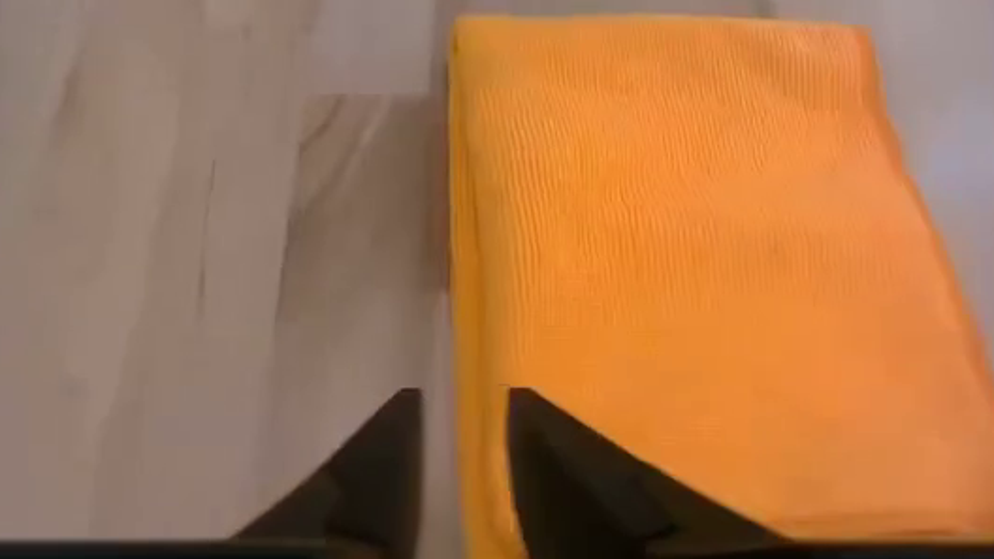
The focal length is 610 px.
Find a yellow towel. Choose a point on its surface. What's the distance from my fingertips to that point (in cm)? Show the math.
Where the fingertips would meet: at (479, 410), depth ≈ 10.9 cm
Yellow towel: at (706, 287), depth ≈ 18.3 cm
Ahead = object depth - fingertip depth = 18.3 - 10.9 = 7.4 cm
Right of the fingertips ≈ 7.6 cm
Down from the fingertips ≈ -2.4 cm
Total distance = sqrt(ahead^2 + right^2 + down^2) = sqrt(7.4^2 + 7.6^2 + (-2.4)^2) = 10.9 cm
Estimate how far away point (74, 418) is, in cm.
18.6
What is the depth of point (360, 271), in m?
0.205
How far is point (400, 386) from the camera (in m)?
0.191
